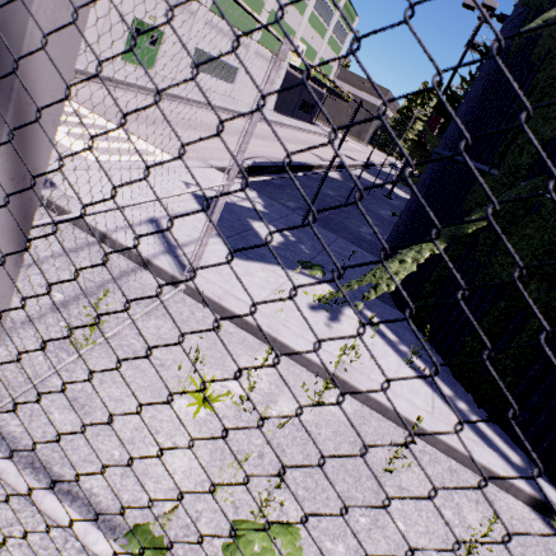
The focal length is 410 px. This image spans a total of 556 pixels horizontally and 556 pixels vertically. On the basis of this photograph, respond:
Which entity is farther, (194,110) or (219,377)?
(194,110)

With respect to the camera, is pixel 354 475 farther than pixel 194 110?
No

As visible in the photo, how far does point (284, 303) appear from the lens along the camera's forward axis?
565 cm

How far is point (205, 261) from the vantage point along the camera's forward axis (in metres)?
5.78

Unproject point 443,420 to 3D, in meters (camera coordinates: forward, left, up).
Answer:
(4.71, -1.93, -1.62)

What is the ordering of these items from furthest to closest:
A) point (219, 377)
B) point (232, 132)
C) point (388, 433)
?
point (232, 132), point (388, 433), point (219, 377)

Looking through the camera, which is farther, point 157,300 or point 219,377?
point 157,300

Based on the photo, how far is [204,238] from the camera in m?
4.85

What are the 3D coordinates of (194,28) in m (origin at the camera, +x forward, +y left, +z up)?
(25.94, 5.44, 16.53)

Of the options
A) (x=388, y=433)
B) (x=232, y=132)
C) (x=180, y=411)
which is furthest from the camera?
(x=232, y=132)

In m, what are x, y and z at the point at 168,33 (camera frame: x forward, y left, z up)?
(24.67, 6.71, 15.29)

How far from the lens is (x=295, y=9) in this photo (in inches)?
1411

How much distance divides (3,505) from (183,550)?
104 cm

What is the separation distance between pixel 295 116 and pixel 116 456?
52.3 meters

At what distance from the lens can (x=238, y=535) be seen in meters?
2.74

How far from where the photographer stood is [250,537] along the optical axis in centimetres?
266

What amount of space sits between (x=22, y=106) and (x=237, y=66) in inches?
1428

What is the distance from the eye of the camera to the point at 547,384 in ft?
15.3

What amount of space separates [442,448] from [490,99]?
6098 millimetres

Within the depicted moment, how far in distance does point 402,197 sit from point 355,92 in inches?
2363

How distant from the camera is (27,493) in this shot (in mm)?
1181

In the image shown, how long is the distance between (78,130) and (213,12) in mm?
22574

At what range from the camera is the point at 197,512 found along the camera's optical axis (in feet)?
9.71
